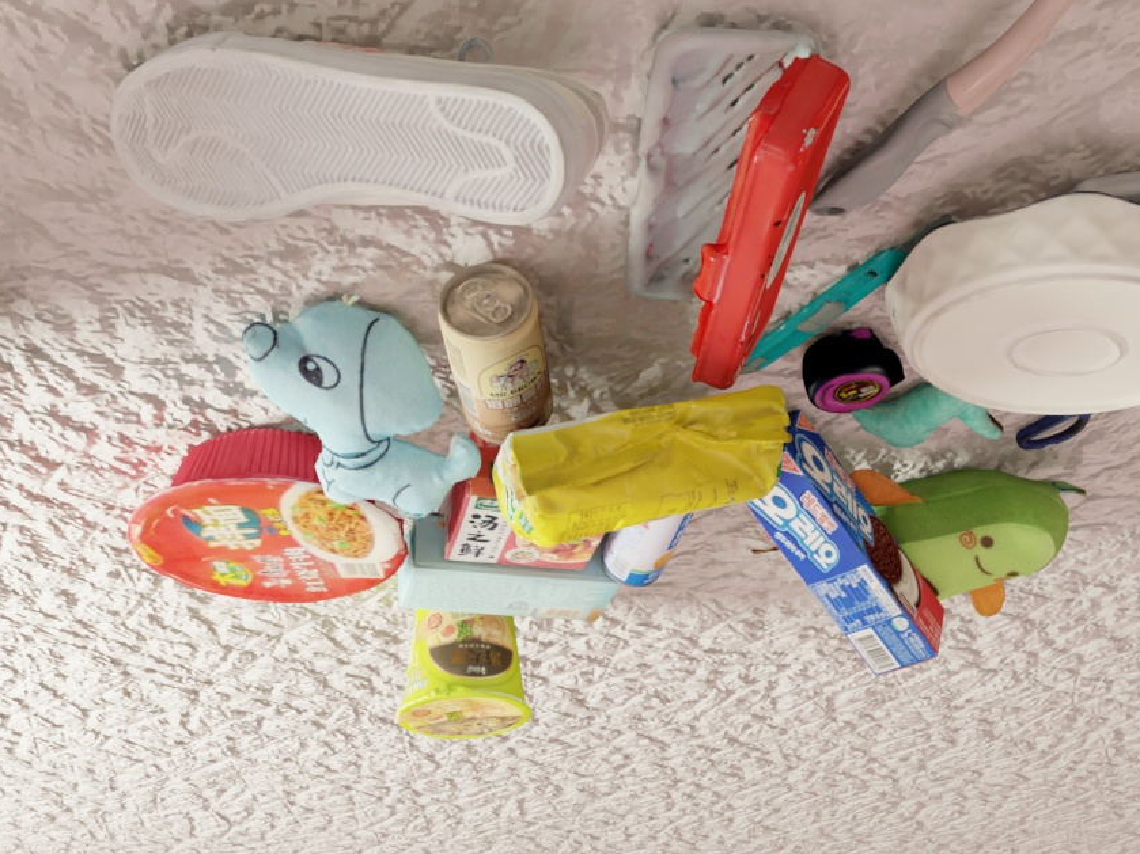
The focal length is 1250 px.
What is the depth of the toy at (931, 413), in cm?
86.4
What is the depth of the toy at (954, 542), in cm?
97.4
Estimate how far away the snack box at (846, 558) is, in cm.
90.1
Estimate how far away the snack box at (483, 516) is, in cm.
93.1
